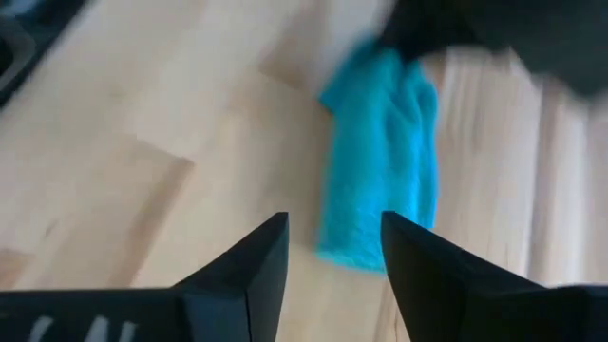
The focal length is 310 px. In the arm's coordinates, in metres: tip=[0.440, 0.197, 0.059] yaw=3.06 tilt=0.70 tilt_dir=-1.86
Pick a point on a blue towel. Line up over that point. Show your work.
Blue towel: at (397, 142)
Where the gripper would land: (305, 243)
Offset right in the image ≈ 0.051 m
Offset up in the image ≈ 0.056 m
Image right, in the arm's axes = (cos(yaw), sin(yaw)) = (cos(3.06), sin(3.06)) = (-0.997, 0.082)
Image up, in the arm's axes = (-sin(yaw), cos(yaw)) = (-0.082, -0.997)
Move = offset right × image right + offset up × image up = 0.051 × (-0.997, 0.082) + 0.056 × (-0.082, -0.997) = (-0.055, -0.052) m
Goal = tip + move = (0.440, 0.197) + (-0.055, -0.052) = (0.385, 0.145) m
Distance to move = √((-0.055)² + (-0.052)²) = 0.076 m
Already lined up (within 0.02 m)? 0.076 ≥ 0.02, so no
